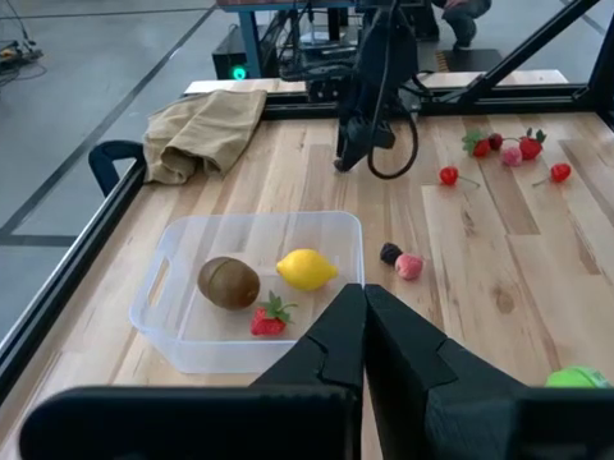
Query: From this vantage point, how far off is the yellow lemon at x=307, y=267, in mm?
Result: It's 427 millimeters away.
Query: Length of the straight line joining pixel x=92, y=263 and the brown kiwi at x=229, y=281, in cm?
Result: Looks like 20.1 centimeters.
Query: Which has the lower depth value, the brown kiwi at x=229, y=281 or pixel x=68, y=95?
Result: That would be the brown kiwi at x=229, y=281.
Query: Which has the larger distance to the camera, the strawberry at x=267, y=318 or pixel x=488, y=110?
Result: The farther one is pixel x=488, y=110.
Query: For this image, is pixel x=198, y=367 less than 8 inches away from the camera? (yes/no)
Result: no
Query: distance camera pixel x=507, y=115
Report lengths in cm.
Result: I'd estimate 69.5 centimeters.
